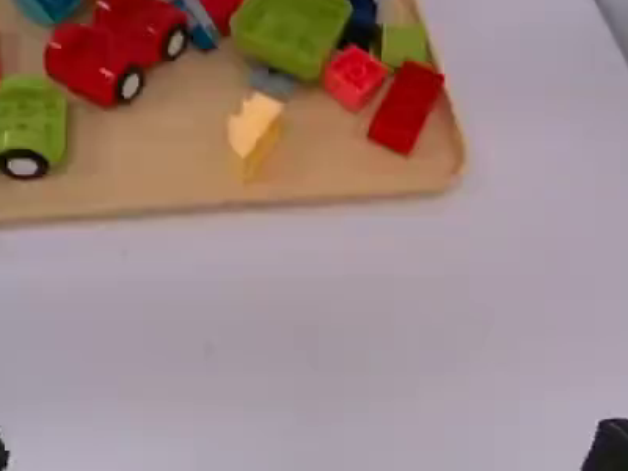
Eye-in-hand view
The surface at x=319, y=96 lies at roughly 0.433 metres from the camera.
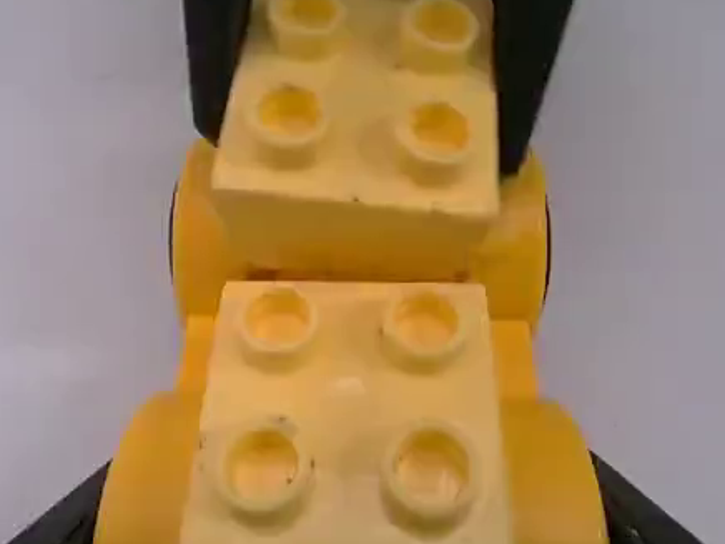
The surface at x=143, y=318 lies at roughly 0.121 metres from the camera.
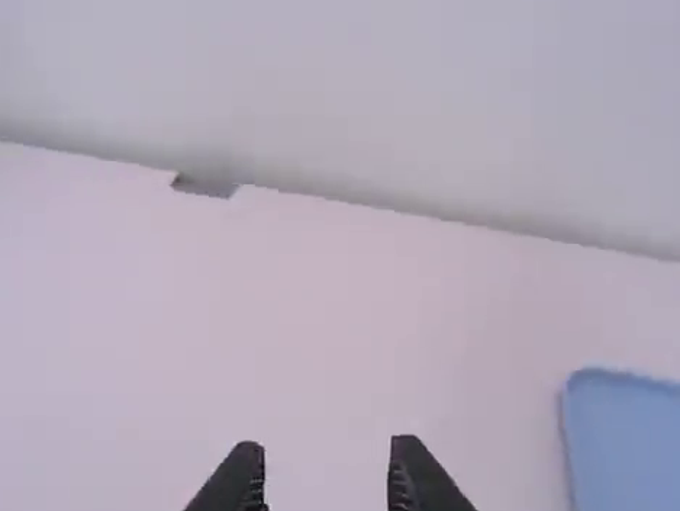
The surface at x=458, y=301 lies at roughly 0.499 metres from the camera.
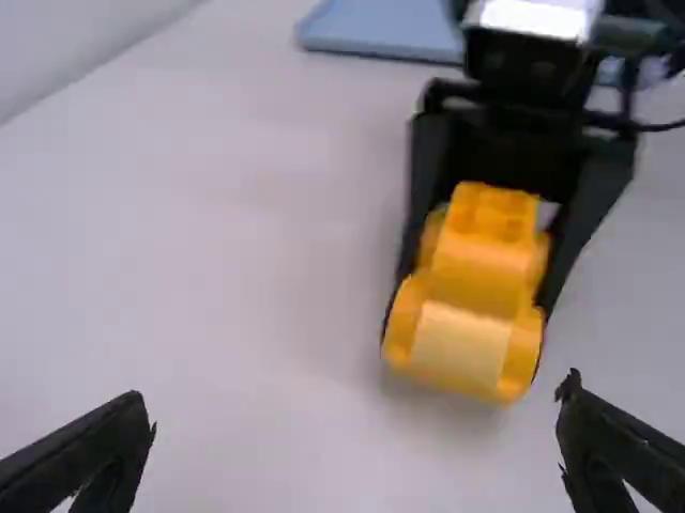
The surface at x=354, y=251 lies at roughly 0.254 metres from the camera.
